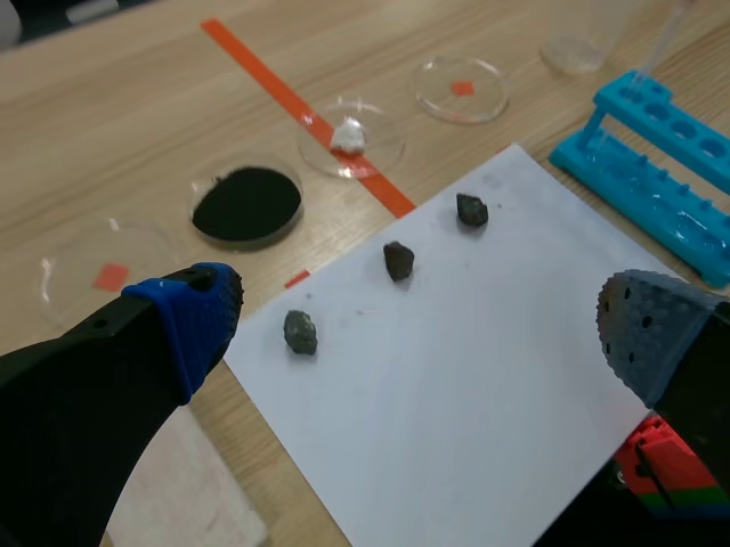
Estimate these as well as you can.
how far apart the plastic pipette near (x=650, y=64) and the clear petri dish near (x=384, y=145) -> ~20.3 cm
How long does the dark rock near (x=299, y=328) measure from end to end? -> ~2.7 cm
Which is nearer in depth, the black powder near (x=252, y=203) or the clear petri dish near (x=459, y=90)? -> the black powder
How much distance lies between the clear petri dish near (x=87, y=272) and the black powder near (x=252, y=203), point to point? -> ~12.6 cm
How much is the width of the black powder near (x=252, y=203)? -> ~7.7 cm
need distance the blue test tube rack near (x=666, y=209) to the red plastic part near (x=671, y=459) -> ~19.8 cm
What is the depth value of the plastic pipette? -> ~31.3 cm
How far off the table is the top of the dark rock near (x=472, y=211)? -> ~1.9 cm
